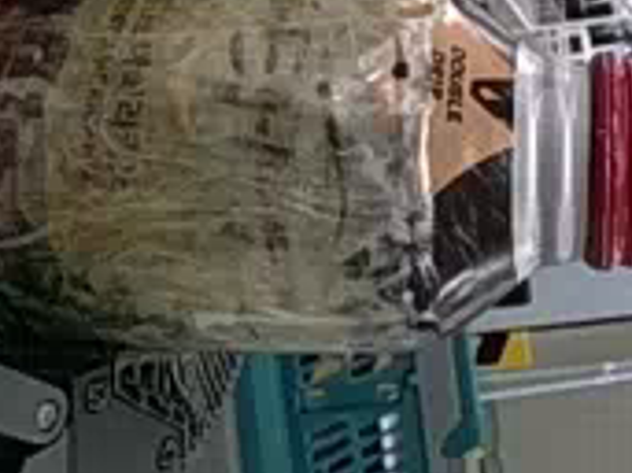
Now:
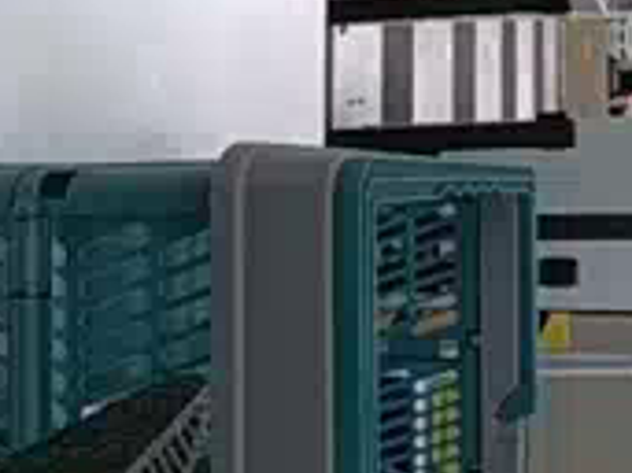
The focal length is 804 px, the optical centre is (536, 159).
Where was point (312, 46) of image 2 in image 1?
hidden
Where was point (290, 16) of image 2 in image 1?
hidden
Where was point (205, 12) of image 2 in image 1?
hidden
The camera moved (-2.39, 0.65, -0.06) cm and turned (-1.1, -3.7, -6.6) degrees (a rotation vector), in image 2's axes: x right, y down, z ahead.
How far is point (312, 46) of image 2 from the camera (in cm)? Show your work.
Match in image 1: hidden, so can't triangulate
Estimated depth ≈ 78.9 cm
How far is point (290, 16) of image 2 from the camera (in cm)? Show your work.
Match in image 1: hidden, so can't triangulate
Estimated depth ≈ 75.1 cm
